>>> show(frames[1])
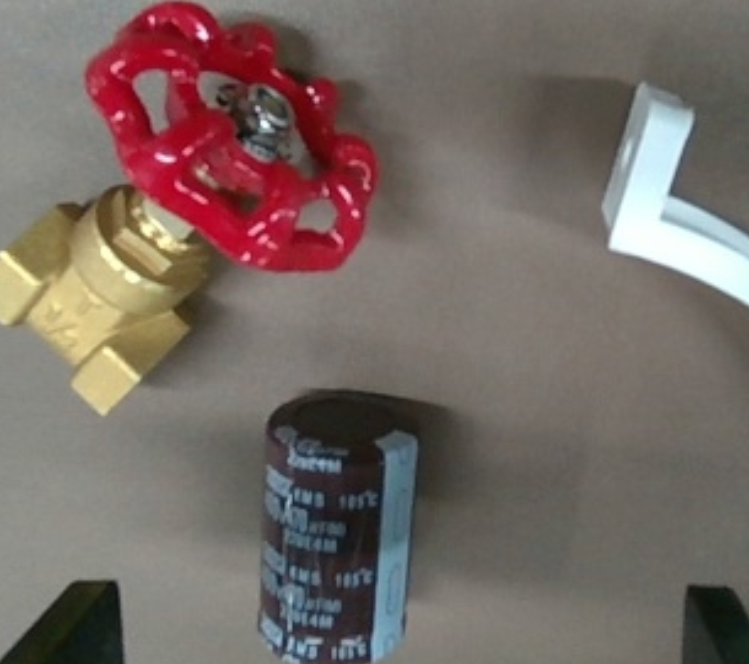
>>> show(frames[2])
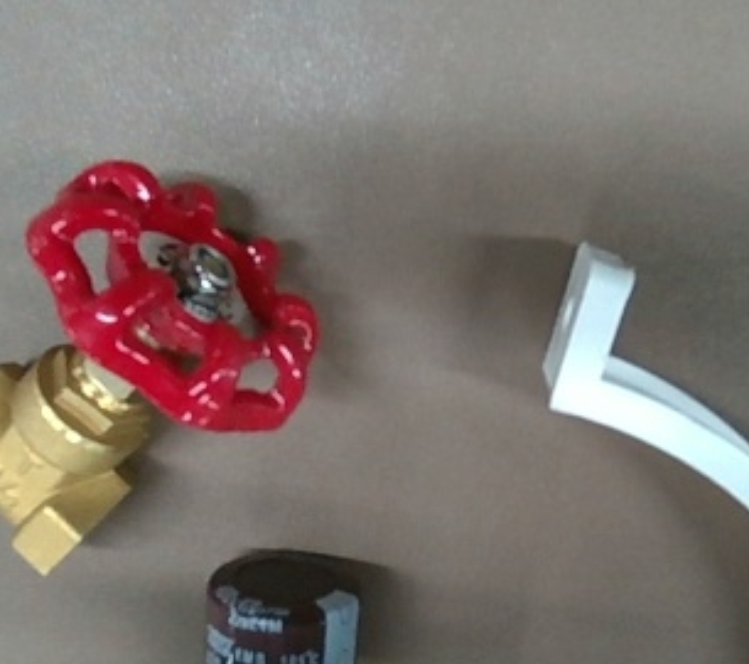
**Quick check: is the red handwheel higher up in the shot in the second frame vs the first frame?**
no

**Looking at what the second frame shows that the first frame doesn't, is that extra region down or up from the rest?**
up

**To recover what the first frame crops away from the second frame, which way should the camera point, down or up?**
up

